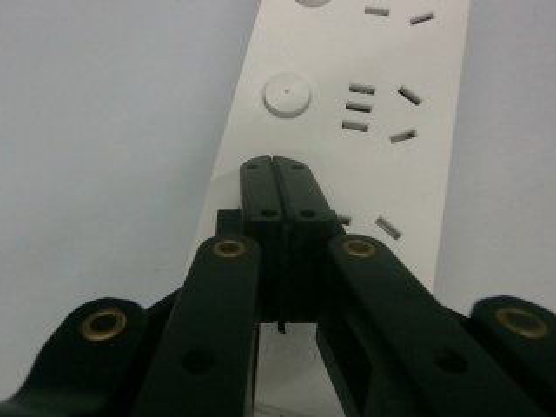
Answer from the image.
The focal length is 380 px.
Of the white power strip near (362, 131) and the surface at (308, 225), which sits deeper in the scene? white power strip near (362, 131)
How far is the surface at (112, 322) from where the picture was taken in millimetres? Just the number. 60
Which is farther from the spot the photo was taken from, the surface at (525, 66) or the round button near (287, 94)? surface at (525, 66)
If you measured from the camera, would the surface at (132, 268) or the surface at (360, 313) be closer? surface at (360, 313)
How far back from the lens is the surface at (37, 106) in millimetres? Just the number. 167
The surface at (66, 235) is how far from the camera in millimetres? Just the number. 150
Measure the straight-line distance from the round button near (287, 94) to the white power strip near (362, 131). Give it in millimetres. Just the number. 25
